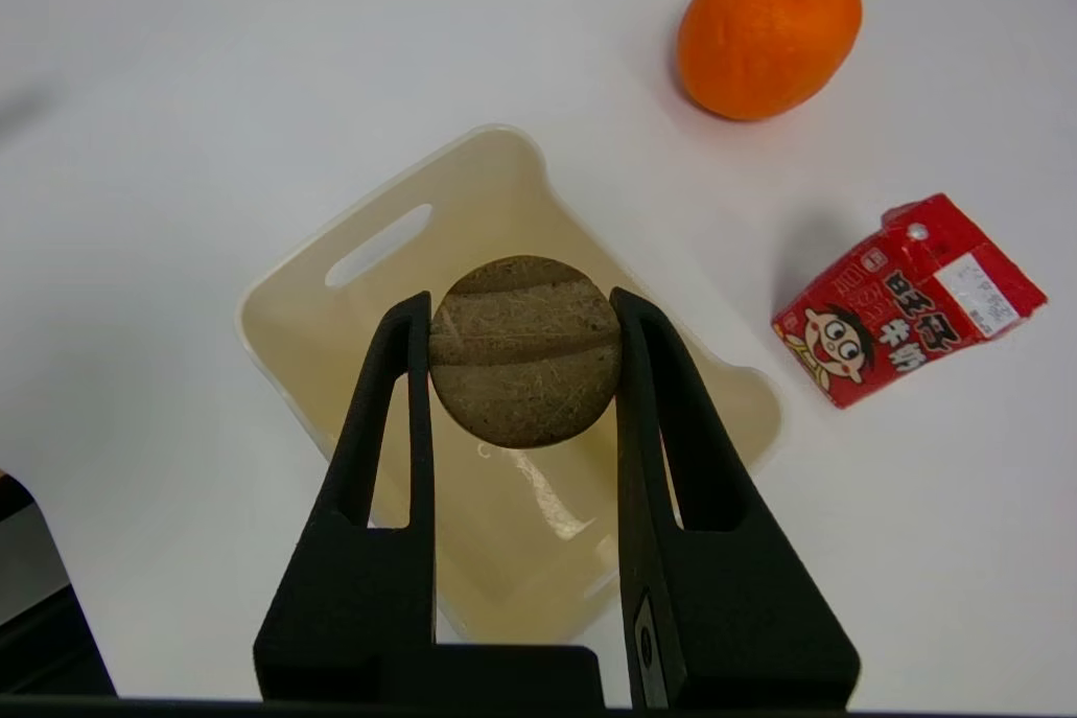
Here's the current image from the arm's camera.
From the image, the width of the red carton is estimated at 47 millimetres.
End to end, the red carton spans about 87 millimetres.
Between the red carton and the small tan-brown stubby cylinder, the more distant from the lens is the red carton.
